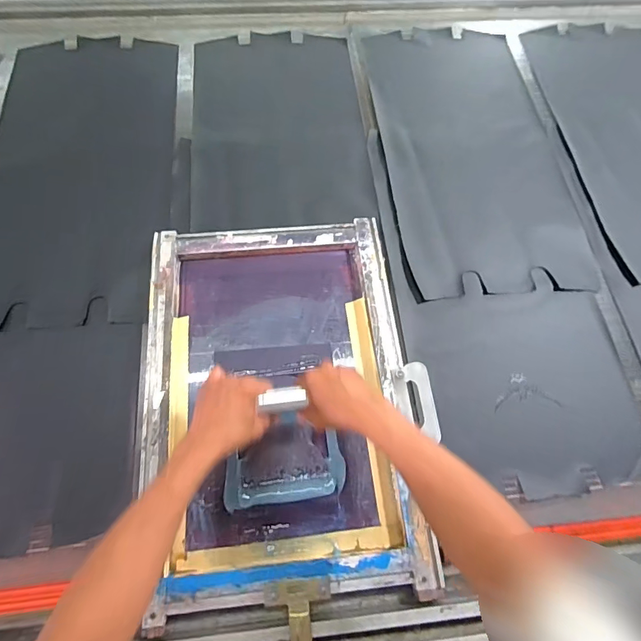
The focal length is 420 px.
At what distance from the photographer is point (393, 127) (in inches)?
34.95

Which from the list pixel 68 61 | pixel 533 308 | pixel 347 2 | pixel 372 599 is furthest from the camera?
pixel 347 2

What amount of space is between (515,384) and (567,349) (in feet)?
0.382

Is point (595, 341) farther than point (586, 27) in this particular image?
No

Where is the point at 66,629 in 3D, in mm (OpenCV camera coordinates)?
(-215, 259, 367)

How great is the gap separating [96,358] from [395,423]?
47.7 centimetres

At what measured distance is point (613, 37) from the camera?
105.2 cm

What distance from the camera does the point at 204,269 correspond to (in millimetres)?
728

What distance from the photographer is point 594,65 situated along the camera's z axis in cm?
104.2

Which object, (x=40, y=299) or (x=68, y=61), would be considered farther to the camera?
(x=68, y=61)

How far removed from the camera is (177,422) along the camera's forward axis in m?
0.639

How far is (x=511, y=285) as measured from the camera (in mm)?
773

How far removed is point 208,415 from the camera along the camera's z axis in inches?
19.88

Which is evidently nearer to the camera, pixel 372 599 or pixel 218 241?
pixel 372 599

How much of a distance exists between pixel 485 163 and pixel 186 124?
621 mm

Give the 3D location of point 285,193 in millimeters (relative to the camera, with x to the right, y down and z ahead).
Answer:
(-72, -256, 827)

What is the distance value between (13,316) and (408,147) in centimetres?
80.3

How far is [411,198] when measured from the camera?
821mm

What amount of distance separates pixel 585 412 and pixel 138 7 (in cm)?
126.6

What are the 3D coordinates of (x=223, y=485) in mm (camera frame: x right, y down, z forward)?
(-141, 236, 621)

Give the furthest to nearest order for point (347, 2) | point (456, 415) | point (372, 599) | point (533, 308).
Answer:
point (347, 2) → point (533, 308) → point (456, 415) → point (372, 599)

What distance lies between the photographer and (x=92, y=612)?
38.0 centimetres

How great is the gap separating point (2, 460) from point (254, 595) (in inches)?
15.63
